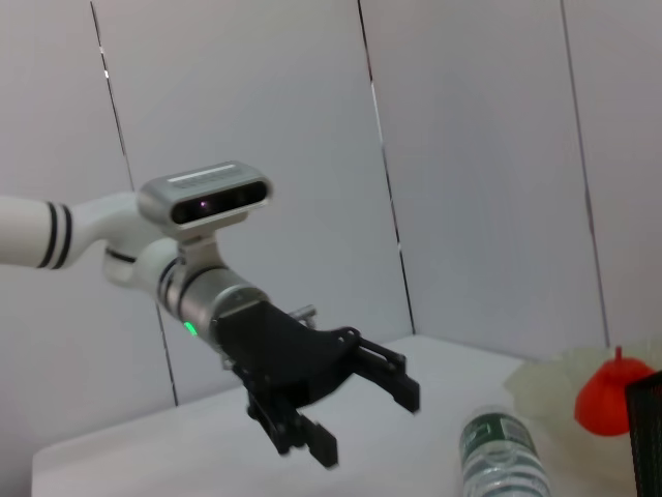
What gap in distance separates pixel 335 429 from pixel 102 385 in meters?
0.362

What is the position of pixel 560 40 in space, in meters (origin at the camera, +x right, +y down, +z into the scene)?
(0.237, -0.223, 0.673)

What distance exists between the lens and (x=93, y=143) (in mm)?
849

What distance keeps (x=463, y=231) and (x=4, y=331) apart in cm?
62.6

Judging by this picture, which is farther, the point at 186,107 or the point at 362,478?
the point at 186,107

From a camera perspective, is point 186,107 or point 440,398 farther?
point 186,107

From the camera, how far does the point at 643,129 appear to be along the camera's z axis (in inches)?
24.00

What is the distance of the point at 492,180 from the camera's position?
813mm

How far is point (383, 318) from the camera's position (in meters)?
1.040

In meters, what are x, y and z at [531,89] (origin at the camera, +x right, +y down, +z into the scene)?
(0.222, -0.184, 0.724)

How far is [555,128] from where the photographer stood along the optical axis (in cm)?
70.4

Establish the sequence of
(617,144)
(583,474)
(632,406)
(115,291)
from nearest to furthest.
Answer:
(632,406) → (583,474) → (617,144) → (115,291)

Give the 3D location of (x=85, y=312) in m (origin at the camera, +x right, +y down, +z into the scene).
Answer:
(-0.342, 0.084, 0.854)

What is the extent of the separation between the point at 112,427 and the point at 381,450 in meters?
0.432

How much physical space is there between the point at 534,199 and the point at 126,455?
22.31 inches

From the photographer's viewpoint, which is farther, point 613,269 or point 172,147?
point 172,147

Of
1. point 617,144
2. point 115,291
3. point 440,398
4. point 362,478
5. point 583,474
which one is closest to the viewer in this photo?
point 583,474

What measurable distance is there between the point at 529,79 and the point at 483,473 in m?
0.469

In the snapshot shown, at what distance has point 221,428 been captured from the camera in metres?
0.767

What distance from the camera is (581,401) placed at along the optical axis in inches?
21.67

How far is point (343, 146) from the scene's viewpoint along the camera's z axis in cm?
100.1

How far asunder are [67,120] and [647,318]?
74.0 centimetres

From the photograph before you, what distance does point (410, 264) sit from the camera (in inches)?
40.67
